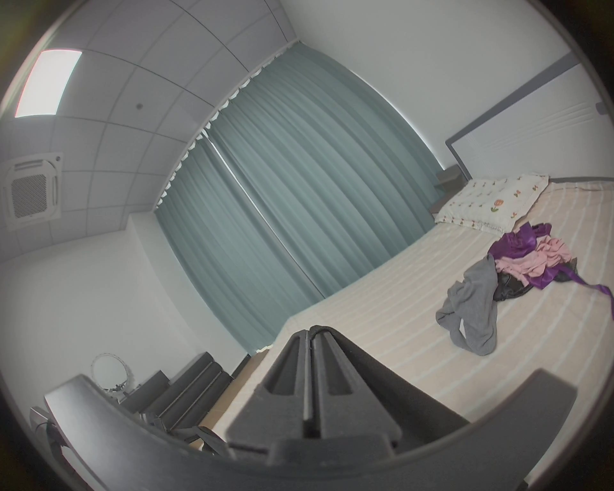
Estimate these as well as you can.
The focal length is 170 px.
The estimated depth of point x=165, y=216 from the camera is two hundred twelve centimetres.
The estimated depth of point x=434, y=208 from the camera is one hundred twenty-four centimetres.
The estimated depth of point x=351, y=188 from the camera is one hundred forty-three centimetres.
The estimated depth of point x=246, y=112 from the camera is one hundred fifty centimetres.
